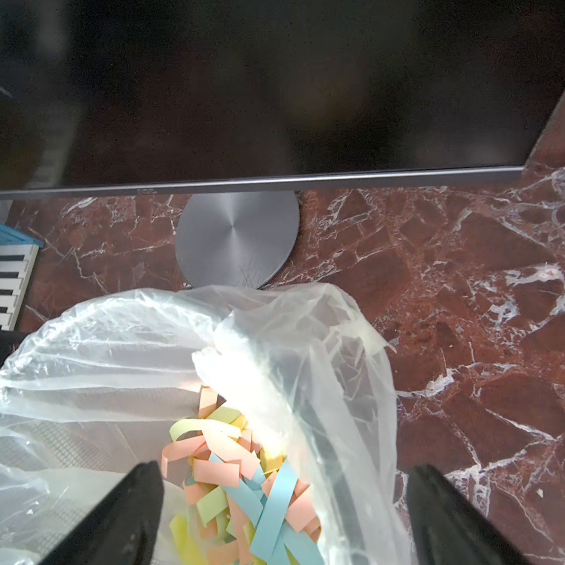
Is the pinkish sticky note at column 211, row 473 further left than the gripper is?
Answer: Yes
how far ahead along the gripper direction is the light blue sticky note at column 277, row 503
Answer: Still 12.1 centimeters.
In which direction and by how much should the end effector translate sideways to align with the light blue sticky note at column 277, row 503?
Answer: For the light blue sticky note at column 277, row 503: 0.5 centimeters left.
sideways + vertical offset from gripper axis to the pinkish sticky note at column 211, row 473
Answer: In the gripper's frame, pointing the fingers straight at the pinkish sticky note at column 211, row 473 calls for a shift of 7.1 centimeters left and 21.2 centimeters down.
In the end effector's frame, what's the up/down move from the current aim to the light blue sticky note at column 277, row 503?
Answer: 20.4 centimeters down relative to the gripper axis.
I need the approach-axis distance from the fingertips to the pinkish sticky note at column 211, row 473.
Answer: Roughly 15.4 centimeters ahead of the tips.
